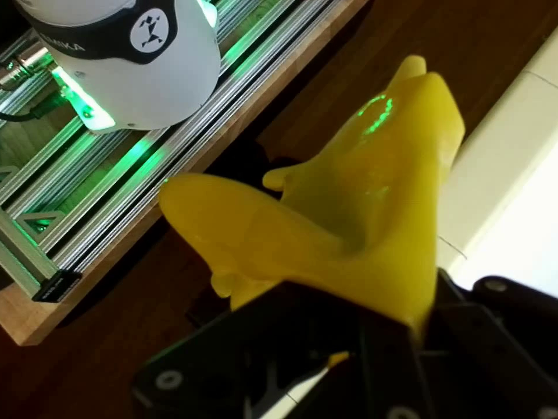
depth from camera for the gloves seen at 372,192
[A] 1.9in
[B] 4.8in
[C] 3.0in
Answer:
[B] 4.8in
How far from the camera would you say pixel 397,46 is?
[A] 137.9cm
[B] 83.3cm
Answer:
[A] 137.9cm
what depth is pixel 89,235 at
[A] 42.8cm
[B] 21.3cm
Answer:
[A] 42.8cm
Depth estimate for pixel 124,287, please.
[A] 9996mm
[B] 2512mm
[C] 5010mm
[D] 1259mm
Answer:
[D] 1259mm
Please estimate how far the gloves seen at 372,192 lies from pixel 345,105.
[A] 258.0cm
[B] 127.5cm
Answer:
[B] 127.5cm
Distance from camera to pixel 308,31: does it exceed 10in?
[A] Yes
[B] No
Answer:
[A] Yes
